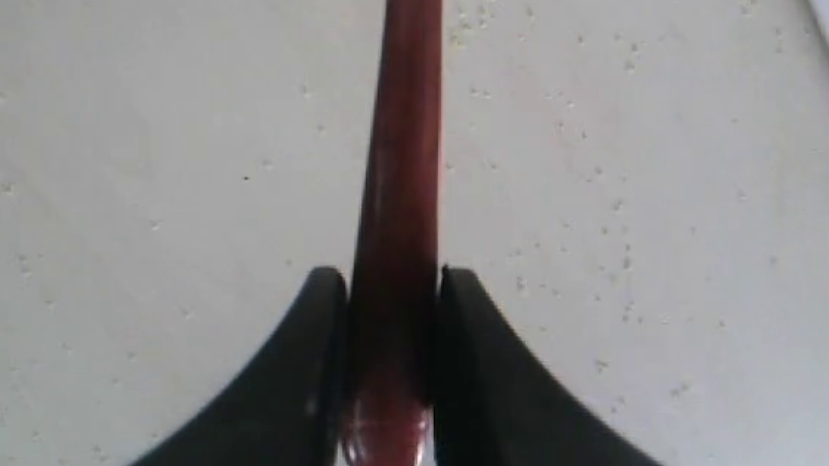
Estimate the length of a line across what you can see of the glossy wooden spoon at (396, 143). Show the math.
Real span ≈ 1.0 cm
Edge pixels: (371, 142), (439, 146)
Apparent span = √((439 − 371)² + (146 − 142)²) = 68 px
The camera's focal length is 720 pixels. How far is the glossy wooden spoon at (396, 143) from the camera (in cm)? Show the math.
Depth = focal length × real span / apparent span = 720 × 1.0 / 68 = 10.6 cm
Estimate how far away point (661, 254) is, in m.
0.27
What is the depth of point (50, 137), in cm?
24.0
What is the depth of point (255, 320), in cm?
26.8
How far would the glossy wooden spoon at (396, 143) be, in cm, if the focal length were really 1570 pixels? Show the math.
Depth = focal length × real span / apparent span = 1570 × 1.0 / 68 = 23.1 cm
